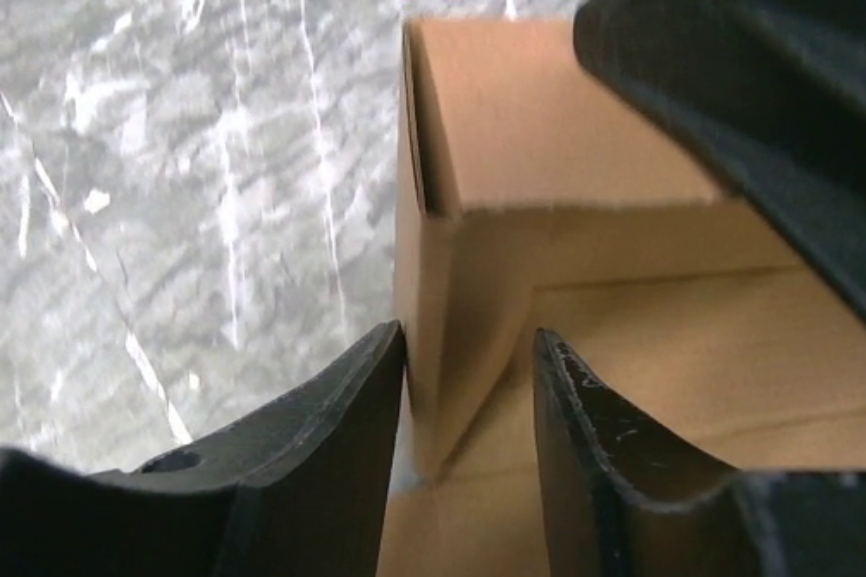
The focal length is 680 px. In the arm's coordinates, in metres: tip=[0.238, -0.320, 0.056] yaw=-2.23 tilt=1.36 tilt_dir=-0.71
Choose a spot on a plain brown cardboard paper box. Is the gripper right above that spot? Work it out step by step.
Plain brown cardboard paper box: pixel (551, 210)
Where the gripper would land: (466, 342)
Offset right in the image ≈ 0.004 m
Offset up in the image ≈ 0.003 m
Image right, in the arm's axes = (cos(yaw), sin(yaw)) = (cos(-2.23), sin(-2.23)) = (-0.612, -0.790)
Image up, in the arm's axes = (-sin(yaw), cos(yaw)) = (0.790, -0.612)
Move = offset right · image right + offset up · image up = 0.004 · (-0.612, -0.790) + 0.003 · (0.790, -0.612) = (0.000, -0.005) m
Goal = tip + move = (0.238, -0.320) + (0.000, -0.005) = (0.238, -0.325) m
Distance to move = √(0.000² + (-0.005)²) = 0.005 m
Lined up (within 0.02 m)? 0.005 < 0.02, so yes
